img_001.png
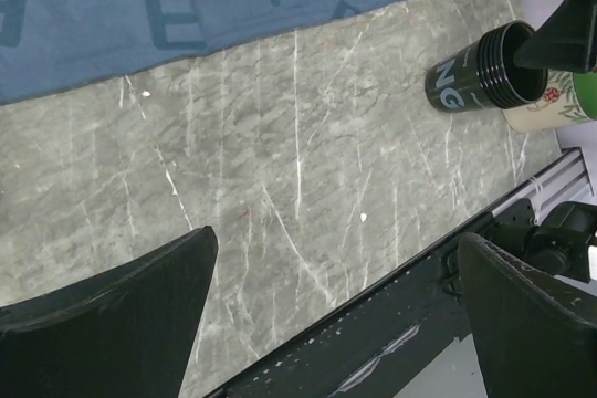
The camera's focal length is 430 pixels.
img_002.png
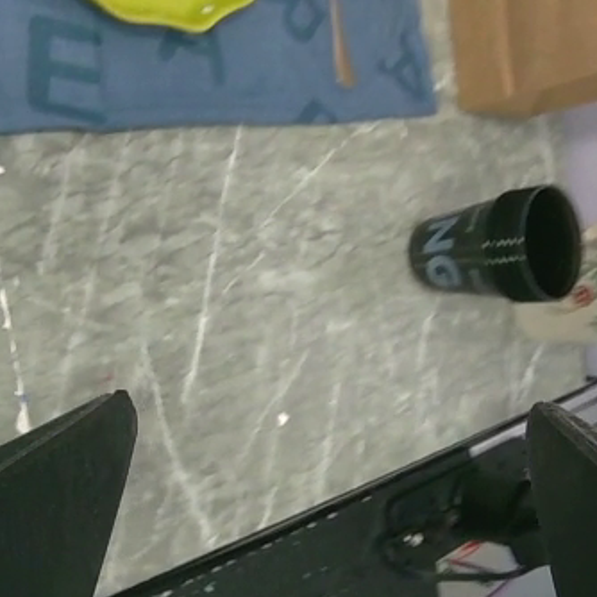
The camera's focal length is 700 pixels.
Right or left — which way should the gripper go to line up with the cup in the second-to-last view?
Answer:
right
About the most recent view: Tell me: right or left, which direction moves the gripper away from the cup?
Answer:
left
